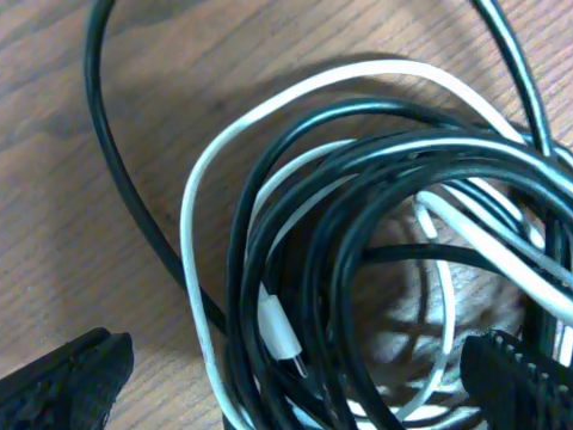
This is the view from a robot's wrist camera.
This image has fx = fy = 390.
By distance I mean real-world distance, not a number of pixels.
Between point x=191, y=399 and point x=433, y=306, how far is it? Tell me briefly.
About 8.2 cm.
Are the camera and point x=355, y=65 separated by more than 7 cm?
Yes.
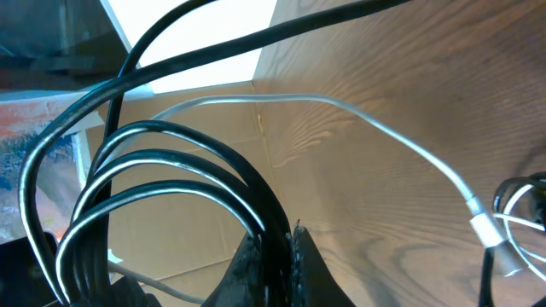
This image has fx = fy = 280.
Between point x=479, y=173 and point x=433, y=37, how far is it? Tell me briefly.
About 13.5 cm.
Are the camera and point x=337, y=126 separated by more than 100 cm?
No.
